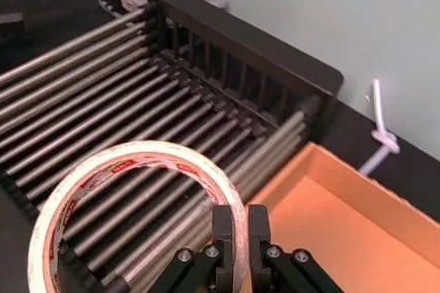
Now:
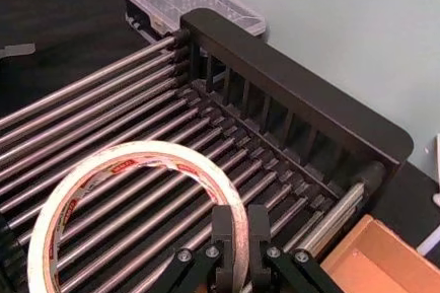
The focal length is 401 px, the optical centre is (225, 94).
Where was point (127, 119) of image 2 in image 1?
[107, 83]
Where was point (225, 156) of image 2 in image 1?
[194, 111]
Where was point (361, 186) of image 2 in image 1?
[301, 113]
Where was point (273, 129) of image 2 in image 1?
[233, 84]
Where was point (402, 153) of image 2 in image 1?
[335, 86]
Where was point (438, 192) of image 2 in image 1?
[375, 128]
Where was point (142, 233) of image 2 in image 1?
[123, 172]
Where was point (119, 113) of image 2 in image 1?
[97, 78]
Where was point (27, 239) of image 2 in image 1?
[24, 182]
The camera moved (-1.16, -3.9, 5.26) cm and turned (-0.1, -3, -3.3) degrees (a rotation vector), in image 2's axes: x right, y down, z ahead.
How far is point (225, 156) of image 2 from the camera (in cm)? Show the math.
Same point in image 1: (194, 111)
Lens distortion: small
Without the rotation = (194, 111) rotated by (0.1, 3, 3.3) degrees = (214, 109)
Parallax in y = 109 − 156 = -47 px
Pixels from centre = 109 − 94 = 15 px
Depth = (focal length × move down − pixels from centre × move ahead) / parallax = (401 × (-3.9) − 15 × 5.26) / (-47) = (-1563.9 − 78.9) / (-47) = -1642.8 / (-47) = 35.0 cm
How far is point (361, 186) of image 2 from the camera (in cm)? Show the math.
Same point in image 1: (301, 113)
Lens distortion: small
Without the rotation = (301, 113) rotated by (0.1, 3, 3.3) degrees = (322, 118)
Parallax in y = 118 − 186 = -68 px
Pixels from centre = 118 − 94 = 24 px
Depth = (focal length × move down − pixels from centre × move ahead) / parallax = (401 × (-3.9) − 24 × 5.26) / (-68) = (-1563.9 − 126.24) / (-68) = -1690.14 / (-68) = 24.9 cm
